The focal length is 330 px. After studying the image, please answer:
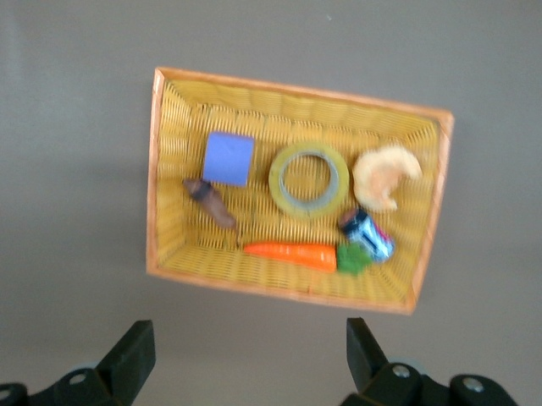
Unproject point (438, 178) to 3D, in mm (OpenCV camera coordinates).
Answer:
(221, -35, 437)

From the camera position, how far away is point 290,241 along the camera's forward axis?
510 millimetres

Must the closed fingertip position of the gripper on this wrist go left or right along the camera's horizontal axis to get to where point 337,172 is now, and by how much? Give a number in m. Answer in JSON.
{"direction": "right", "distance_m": 0.103}

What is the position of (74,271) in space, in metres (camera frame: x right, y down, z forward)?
(-0.320, 0.109, 0.523)

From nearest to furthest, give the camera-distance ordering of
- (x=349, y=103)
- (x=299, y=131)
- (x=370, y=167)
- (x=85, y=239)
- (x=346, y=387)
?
(x=349, y=103) < (x=370, y=167) < (x=299, y=131) < (x=85, y=239) < (x=346, y=387)

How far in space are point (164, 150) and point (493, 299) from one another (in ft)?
1.834

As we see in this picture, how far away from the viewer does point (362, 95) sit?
1.562 feet

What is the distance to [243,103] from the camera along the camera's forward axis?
0.451 m

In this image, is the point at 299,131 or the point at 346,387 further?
the point at 346,387

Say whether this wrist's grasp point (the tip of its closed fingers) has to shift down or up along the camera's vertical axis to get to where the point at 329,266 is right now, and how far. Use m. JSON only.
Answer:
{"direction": "down", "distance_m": 0.031}

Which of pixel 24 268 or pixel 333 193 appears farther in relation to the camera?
pixel 24 268

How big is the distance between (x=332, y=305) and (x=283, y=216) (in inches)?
6.62

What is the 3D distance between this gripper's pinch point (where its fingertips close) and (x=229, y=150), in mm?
299

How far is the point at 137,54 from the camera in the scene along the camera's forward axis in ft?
1.539

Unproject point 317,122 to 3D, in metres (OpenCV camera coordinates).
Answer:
(0.064, -0.119, 0.474)

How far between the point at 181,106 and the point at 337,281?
0.336m

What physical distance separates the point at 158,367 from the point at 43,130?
0.419 metres

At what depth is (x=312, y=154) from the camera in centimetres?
48.7

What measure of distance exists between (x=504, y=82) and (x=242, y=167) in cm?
39.8

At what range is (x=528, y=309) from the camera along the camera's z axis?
530 millimetres

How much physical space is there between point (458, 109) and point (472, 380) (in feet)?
1.566

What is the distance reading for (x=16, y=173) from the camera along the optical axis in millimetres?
498

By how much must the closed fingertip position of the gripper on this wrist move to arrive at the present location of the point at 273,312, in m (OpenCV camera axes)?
(0.012, 0.117, 0.369)

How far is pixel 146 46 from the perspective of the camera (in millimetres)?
467

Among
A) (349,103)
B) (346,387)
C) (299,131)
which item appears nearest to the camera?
(349,103)

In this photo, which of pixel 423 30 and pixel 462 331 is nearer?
pixel 423 30

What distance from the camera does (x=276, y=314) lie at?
534 millimetres
